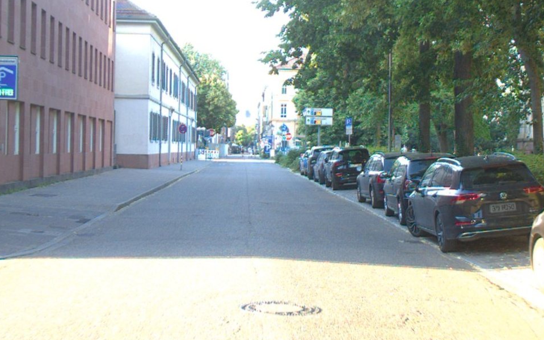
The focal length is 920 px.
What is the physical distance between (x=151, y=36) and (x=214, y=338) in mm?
48155

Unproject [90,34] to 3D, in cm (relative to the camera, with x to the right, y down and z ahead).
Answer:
(-799, -565, 4007)

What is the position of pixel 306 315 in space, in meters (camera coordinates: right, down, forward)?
(0.31, 1.25, 8.32)

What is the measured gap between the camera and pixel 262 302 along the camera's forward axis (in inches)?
354

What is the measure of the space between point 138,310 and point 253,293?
158 centimetres

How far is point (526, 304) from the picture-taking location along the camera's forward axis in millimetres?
9765

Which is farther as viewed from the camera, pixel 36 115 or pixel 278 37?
pixel 278 37

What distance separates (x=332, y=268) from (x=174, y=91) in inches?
2342

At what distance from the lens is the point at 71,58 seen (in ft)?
116

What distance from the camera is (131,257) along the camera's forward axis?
41.4 feet

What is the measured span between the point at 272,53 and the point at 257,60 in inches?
35.8

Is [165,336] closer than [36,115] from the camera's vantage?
Yes

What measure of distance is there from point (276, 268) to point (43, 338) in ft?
15.1

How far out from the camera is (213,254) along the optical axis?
42.5 feet

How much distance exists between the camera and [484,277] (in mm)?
11926

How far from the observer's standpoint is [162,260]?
12.2 metres

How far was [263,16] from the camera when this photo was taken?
107 feet

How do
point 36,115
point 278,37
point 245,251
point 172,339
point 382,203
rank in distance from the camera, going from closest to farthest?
point 172,339
point 245,251
point 382,203
point 36,115
point 278,37

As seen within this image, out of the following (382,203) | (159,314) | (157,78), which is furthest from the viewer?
(157,78)

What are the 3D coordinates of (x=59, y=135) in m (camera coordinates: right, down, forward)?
(-7.78, -1.20, 33.52)

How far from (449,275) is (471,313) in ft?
9.25

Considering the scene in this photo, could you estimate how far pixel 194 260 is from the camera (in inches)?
484

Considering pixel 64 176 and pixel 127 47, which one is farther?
pixel 127 47
